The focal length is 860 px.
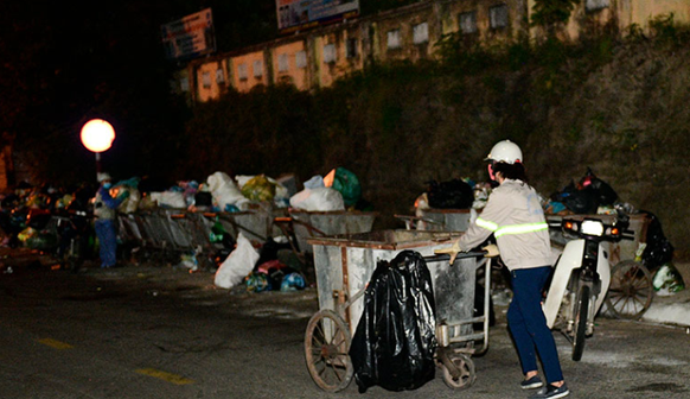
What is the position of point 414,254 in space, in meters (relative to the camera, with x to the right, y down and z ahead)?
(0.48, 0.38, 5.98)

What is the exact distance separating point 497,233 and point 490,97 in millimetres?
12133

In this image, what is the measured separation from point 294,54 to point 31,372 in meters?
17.9

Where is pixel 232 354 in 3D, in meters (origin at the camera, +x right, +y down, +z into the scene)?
(-1.02, 1.41, 7.87)

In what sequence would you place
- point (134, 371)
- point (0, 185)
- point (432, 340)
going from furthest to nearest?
point (0, 185) → point (134, 371) → point (432, 340)

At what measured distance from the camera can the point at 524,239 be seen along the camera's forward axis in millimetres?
5868

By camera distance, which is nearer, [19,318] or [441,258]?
[441,258]

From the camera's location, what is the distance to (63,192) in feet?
63.2

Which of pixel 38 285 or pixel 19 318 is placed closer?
pixel 19 318

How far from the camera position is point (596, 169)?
14.4 m

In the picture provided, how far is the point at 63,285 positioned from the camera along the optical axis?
1338cm

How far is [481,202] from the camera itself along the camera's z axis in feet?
33.8

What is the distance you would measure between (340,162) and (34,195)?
24.0 ft

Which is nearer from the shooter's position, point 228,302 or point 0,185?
point 228,302

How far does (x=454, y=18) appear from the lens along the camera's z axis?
755 inches

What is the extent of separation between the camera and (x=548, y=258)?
19.4ft

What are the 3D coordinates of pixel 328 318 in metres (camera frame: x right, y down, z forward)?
(-0.12, 0.91, 6.55)

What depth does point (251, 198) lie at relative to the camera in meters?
14.5

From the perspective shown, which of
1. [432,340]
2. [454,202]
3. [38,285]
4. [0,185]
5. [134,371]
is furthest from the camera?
[0,185]

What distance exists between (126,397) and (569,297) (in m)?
3.62

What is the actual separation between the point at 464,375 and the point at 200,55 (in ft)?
79.4

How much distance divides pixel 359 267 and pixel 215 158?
21.2 m

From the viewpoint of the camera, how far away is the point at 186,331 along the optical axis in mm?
9102
